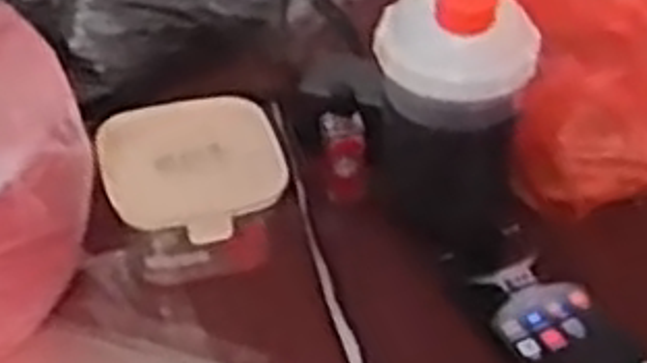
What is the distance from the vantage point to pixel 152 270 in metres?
0.811

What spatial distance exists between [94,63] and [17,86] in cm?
18.0

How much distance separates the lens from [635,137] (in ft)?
2.856

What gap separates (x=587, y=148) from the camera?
875mm

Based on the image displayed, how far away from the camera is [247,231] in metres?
0.832

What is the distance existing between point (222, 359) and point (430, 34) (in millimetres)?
237

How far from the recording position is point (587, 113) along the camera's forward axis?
0.869 meters

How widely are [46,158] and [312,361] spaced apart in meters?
0.198

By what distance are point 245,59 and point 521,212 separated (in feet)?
0.907

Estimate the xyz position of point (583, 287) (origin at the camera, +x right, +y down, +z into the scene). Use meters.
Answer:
(0.174, 0.071, 0.818)

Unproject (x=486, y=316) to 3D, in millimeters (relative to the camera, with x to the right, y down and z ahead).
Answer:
(105, 86, 791)

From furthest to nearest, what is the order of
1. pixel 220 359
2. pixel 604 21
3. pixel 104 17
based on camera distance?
pixel 104 17, pixel 604 21, pixel 220 359

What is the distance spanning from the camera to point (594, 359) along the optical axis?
29.68 inches

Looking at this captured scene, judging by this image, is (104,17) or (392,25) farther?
(104,17)

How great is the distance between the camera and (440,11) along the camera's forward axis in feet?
2.409

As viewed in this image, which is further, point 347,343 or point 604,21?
point 604,21

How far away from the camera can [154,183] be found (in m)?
0.820

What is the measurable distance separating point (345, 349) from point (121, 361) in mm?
135

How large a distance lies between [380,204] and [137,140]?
6.72 inches

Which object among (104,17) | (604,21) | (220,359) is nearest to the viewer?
(220,359)

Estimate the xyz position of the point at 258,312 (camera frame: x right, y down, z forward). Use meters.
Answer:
(-0.041, 0.083, 0.794)

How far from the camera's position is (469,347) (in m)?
0.776

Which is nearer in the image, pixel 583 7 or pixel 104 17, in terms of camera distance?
pixel 583 7
